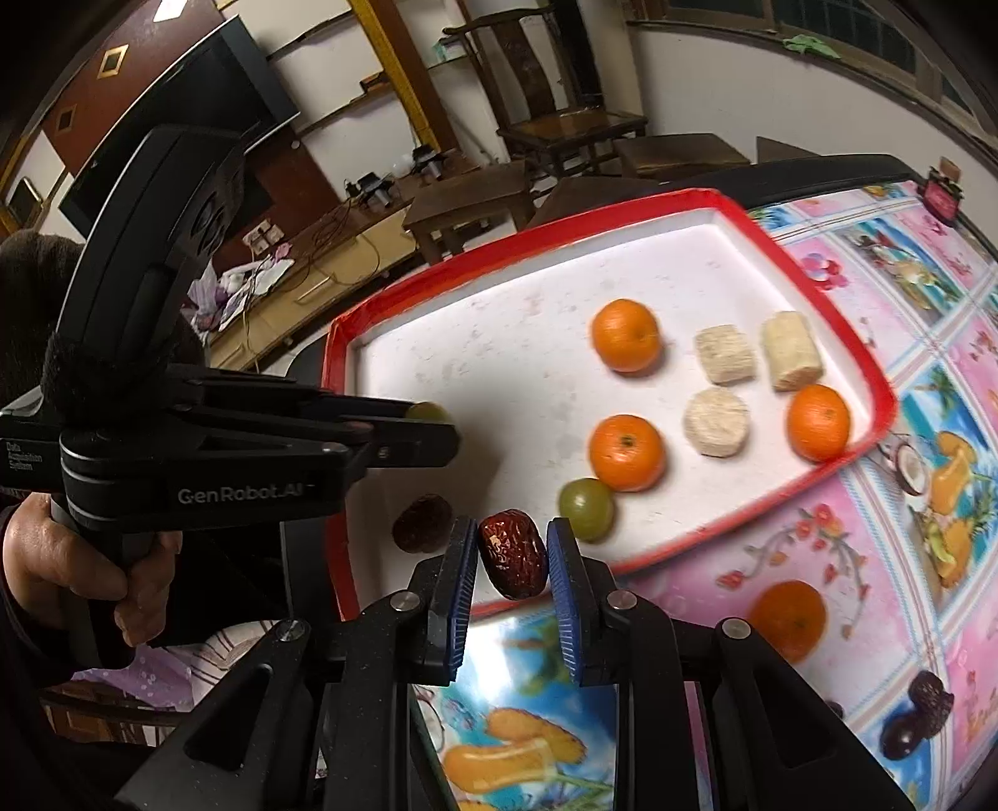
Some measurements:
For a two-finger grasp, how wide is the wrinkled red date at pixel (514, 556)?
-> 1.9 centimeters
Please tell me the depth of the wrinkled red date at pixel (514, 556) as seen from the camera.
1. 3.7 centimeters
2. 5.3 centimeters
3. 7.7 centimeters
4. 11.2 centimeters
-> 4. 11.2 centimeters
